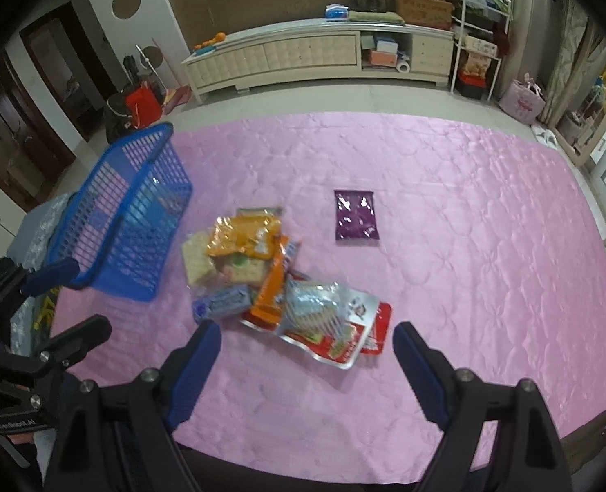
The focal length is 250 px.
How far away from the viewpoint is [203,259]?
30.1 centimetres

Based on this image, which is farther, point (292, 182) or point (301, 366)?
point (292, 182)

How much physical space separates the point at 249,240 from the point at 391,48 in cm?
151.4

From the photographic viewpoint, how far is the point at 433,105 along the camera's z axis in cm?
111.6

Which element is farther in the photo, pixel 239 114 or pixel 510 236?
pixel 239 114

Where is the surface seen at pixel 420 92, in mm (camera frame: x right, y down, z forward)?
(703, -935, 1187)

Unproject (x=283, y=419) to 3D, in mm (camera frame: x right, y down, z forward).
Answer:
(-21, 179, 215)

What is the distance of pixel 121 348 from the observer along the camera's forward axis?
27.5cm

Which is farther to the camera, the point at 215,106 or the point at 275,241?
the point at 215,106

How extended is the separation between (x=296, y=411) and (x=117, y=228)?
0.27 meters

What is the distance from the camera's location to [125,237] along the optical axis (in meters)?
0.24

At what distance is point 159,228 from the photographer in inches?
12.19

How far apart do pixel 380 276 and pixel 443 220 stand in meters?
0.12

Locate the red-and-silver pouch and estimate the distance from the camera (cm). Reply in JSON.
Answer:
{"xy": [346, 338], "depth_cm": 23.4}

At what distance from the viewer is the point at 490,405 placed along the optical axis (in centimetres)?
5.1

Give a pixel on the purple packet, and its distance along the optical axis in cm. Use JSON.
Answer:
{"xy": [356, 215], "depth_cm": 31.4}

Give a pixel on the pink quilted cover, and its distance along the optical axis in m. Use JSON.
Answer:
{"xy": [489, 244], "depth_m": 0.268}

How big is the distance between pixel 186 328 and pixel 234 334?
0.226 feet

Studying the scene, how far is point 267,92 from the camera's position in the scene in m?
1.38

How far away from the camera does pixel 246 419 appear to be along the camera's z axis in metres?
0.22
